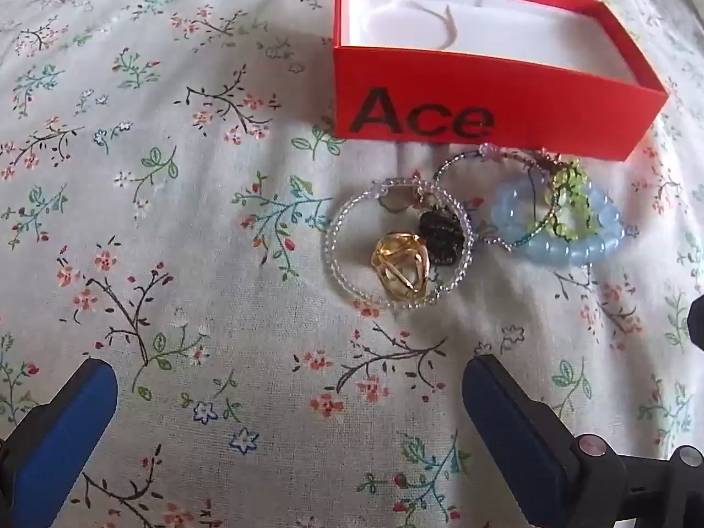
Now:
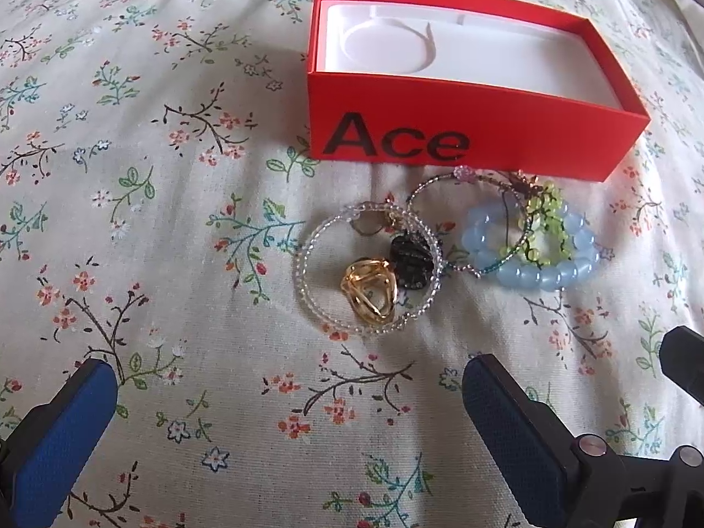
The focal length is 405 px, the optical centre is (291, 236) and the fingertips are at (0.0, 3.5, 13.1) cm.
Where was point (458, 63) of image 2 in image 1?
[479, 43]
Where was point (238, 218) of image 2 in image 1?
[265, 196]
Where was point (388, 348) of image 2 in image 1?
[420, 324]
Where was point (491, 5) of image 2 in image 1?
out of view
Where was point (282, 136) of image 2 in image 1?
[306, 116]
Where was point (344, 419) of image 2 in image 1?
[377, 397]
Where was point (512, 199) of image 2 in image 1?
[538, 175]
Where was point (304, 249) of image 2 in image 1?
[333, 225]
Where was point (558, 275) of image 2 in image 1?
[586, 249]
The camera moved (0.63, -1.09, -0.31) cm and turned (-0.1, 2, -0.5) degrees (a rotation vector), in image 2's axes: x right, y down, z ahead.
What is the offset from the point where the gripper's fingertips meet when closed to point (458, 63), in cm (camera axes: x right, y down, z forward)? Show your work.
Match in image 1: (479, 43)
Lens distortion: too large to triangulate
Estimated depth ≈ 18.8 cm
Right of the camera ≈ 8.8 cm
Down from the camera ≈ -9.2 cm
Offset = (right, down, depth) − fingertips = (8.8, -9.2, 18.8) − (0.0, 3.5, 13.1) = (8.8, -12.7, 5.7) cm
Between the fingers? no
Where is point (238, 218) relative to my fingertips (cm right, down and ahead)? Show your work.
Match in image 1: (265, 196)
Lens distortion: small
With the camera's turn undone = (265, 196) rotated by (0.1, -2, 0.5) degrees = (251, 195)
Parallax in y = 195 − 218 = -23 px
Pixels from centre = 195 − 236 = -41 px
Depth = (focal length × move down − pixels from centre × move ahead) / parallax = (405 × (-1.09) − (-41) × (-0.31)) / (-23) = (-441.45 − 12.71) / (-23) = -454.16 / (-23) = 19.7 cm
Right of the camera = (x − centre x) × depth / focal length = (238 − 291) × 19.7 / 405 = -2.6 cm
Down from the camera = (y − centre y) × depth / focal length = (218 − 236) × 19.7 / 405 = -0.9 cm
Offset = (right, down, depth) − fingertips = (-2.6, -0.9, 19.7) − (0.0, 3.5, 13.1) = (-2.6, -4.4, 6.6) cm
Between the fingers? no
